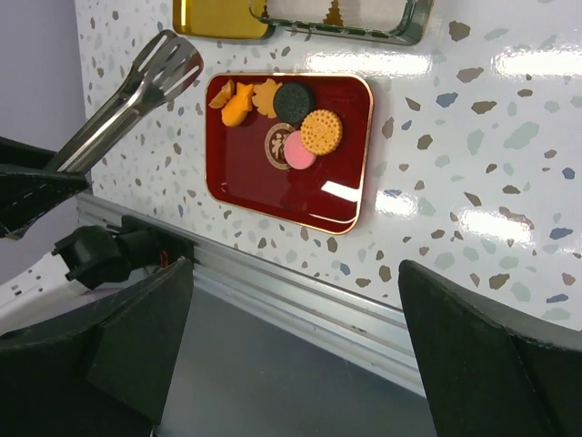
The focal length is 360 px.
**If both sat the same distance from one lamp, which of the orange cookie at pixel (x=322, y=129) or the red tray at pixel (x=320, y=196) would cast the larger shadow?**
the red tray

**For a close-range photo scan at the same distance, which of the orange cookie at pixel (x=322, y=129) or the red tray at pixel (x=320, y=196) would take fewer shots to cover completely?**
the orange cookie

